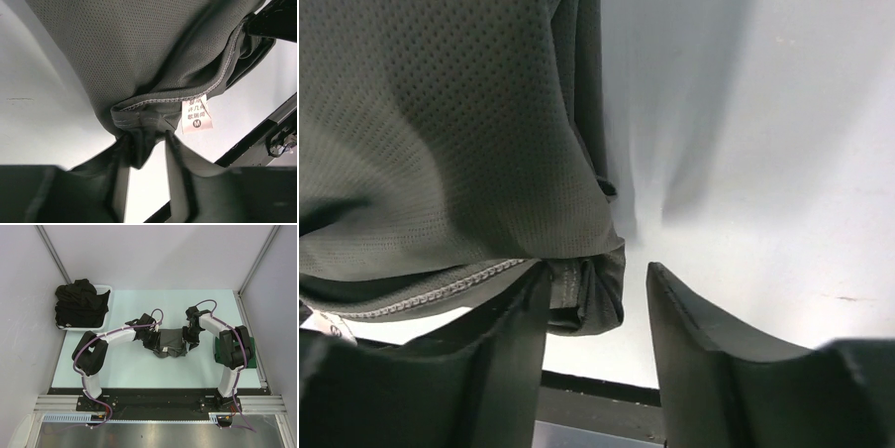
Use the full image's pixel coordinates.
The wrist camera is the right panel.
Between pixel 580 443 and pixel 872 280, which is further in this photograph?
pixel 580 443

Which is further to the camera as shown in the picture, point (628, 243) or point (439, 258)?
point (628, 243)

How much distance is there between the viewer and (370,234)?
12.9cm

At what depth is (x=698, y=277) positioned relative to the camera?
18.9 cm

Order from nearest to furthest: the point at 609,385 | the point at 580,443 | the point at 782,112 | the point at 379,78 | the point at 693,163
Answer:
the point at 379,78
the point at 782,112
the point at 693,163
the point at 609,385
the point at 580,443

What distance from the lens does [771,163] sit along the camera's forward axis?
13.2cm

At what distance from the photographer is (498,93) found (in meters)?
0.078

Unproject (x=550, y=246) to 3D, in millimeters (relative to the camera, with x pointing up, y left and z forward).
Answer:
(-7, 15, 125)

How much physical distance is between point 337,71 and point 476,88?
0.028 meters

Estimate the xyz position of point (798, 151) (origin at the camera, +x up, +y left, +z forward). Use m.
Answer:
(0.024, -0.067, 0.127)

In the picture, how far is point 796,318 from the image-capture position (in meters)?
0.199

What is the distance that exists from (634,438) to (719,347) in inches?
17.17

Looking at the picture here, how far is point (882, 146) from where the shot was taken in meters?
0.119

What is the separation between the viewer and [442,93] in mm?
78

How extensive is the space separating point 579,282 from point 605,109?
0.069 m

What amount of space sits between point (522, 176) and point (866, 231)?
13.2 cm

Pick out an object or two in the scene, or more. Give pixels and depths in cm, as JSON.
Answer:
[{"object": "grey t-shirt", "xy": [429, 131], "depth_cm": 8.6}]

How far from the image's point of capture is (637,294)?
0.212 metres
